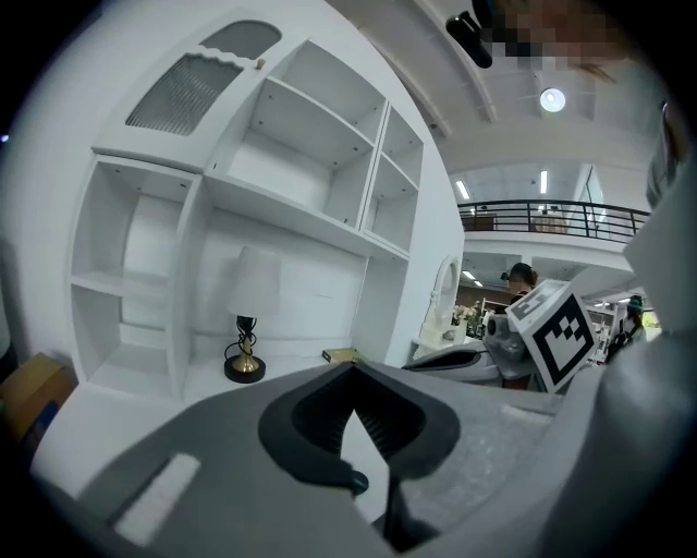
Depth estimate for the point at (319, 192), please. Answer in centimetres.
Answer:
The camera is 61.7 centimetres from the point at (319, 192).
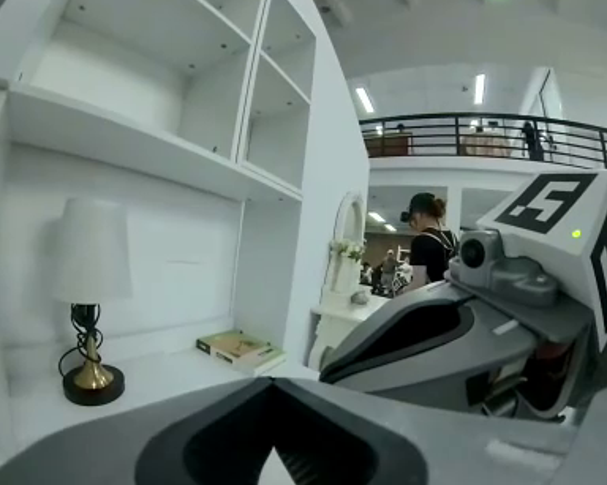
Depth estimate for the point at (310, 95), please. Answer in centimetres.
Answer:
The camera is 72.0 centimetres from the point at (310, 95).
